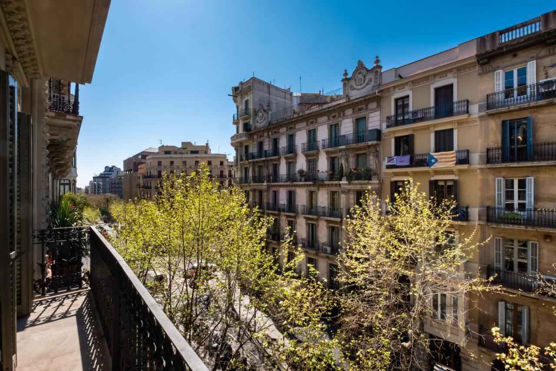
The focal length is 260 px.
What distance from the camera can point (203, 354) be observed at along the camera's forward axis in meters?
9.49

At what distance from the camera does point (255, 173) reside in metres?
27.7

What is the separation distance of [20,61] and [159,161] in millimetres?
50450

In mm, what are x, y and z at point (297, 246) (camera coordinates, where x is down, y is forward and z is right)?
(4837, 20781, 1572)

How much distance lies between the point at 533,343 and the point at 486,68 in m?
13.2

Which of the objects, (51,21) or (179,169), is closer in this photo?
(51,21)

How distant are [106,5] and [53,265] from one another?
5987 mm

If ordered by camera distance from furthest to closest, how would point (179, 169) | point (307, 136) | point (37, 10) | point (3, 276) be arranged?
point (179, 169) → point (307, 136) → point (37, 10) → point (3, 276)

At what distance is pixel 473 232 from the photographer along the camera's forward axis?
12.7 meters

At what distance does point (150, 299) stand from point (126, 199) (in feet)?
204

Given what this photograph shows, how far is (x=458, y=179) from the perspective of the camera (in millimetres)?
14078

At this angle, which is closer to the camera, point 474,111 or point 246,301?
point 474,111

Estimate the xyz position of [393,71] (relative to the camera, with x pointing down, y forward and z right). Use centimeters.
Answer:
(-734, 1691, 746)

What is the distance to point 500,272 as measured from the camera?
12.6 meters

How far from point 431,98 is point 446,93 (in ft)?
2.48

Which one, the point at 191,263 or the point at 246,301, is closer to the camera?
the point at 191,263

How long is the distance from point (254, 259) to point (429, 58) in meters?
15.4

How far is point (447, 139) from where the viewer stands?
48.1 feet

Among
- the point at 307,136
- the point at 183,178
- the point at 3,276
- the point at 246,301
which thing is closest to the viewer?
the point at 3,276

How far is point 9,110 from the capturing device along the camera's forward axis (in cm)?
239

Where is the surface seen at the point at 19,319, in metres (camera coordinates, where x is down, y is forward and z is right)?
(2.27, 4.42, -4.37)

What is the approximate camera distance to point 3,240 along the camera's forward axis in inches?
85.7

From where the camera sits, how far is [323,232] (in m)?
20.6
